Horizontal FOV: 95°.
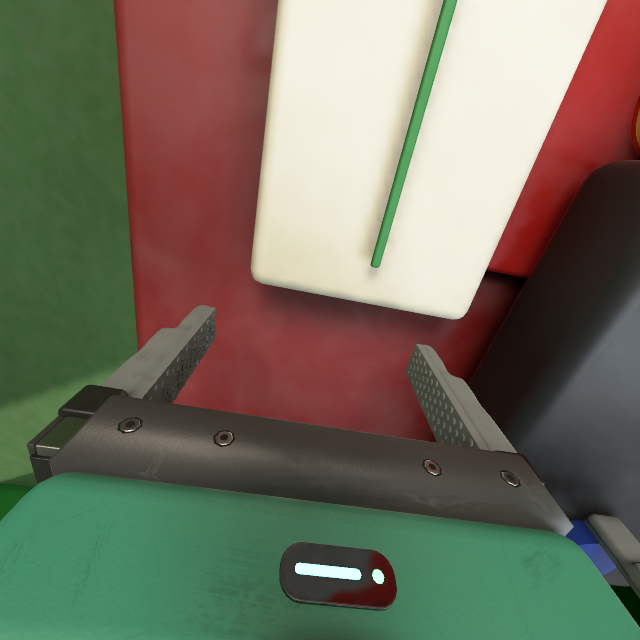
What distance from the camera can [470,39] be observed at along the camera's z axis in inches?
4.64

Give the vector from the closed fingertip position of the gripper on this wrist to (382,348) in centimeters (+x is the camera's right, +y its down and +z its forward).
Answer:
(4.9, 0.9, 5.3)

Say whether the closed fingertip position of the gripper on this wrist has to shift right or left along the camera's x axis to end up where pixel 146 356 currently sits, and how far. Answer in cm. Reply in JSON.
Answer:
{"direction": "left", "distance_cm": 6.1}

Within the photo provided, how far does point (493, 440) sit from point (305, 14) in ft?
0.58

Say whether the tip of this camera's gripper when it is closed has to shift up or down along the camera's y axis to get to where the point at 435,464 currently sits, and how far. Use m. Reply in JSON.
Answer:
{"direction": "down", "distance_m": 0.024}

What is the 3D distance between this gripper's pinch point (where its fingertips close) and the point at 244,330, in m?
0.07

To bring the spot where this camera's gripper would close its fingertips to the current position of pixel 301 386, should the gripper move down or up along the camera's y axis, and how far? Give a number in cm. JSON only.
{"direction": "down", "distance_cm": 4.1}

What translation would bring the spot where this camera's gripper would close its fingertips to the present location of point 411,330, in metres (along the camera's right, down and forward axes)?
(0.069, -0.004, 0.047)

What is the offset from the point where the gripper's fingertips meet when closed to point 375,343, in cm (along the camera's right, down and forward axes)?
(4.3, 0.5, 5.1)

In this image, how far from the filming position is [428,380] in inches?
5.63

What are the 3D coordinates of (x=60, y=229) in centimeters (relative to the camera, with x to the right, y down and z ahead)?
(-77.5, -27.0, 87.2)

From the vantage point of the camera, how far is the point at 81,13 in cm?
67.2

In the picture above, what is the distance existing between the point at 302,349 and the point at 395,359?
0.233 ft

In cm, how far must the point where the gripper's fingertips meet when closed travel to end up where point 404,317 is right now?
7.7

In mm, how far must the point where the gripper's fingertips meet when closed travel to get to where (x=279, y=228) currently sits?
63

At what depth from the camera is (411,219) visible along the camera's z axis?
147 mm

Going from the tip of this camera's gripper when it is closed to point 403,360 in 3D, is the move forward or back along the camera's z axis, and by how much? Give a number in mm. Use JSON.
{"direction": "forward", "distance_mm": 58}

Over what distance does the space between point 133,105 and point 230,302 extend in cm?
11.8

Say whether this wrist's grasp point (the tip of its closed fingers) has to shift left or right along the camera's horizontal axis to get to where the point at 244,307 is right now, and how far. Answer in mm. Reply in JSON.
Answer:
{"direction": "left", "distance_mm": 50}

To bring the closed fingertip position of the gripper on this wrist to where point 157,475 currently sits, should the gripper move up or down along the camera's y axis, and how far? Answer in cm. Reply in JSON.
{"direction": "down", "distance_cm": 1.8}
